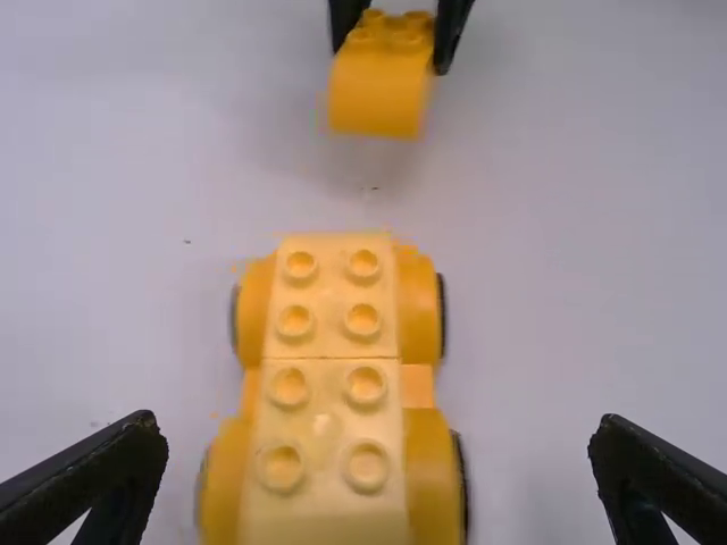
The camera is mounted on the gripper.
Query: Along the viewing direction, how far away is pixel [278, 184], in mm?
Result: 189 mm
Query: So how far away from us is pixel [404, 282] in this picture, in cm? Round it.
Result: 12 cm
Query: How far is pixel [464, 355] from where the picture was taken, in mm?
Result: 144 mm
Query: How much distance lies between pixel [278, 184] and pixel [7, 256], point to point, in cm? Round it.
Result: 11 cm
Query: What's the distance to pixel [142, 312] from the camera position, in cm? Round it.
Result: 16 cm
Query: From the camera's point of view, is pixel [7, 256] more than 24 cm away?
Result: no
